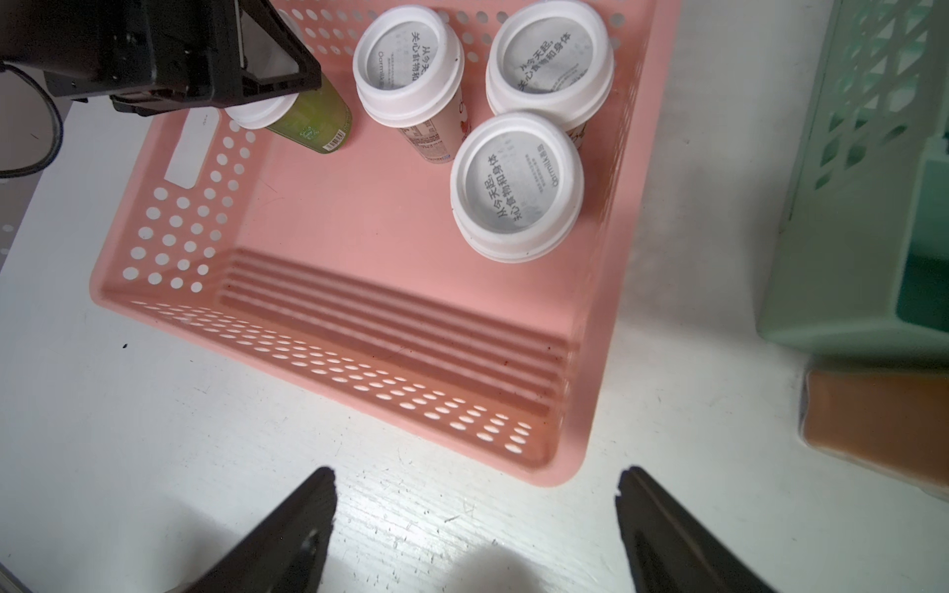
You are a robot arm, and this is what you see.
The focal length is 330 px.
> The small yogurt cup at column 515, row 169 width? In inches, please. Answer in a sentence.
The small yogurt cup at column 515, row 169 is approximately 2.7 in in width.
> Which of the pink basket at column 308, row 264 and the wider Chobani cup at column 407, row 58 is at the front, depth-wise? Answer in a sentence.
Of the pink basket at column 308, row 264 and the wider Chobani cup at column 407, row 58, the shallower in depth is the wider Chobani cup.
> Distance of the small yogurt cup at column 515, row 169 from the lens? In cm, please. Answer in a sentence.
The estimated depth of the small yogurt cup at column 515, row 169 from the camera is 17.4 cm.
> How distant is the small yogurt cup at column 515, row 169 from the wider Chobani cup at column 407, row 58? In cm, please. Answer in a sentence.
distance from the wider Chobani cup at column 407, row 58 to the small yogurt cup at column 515, row 169 is roughly 10.7 cm
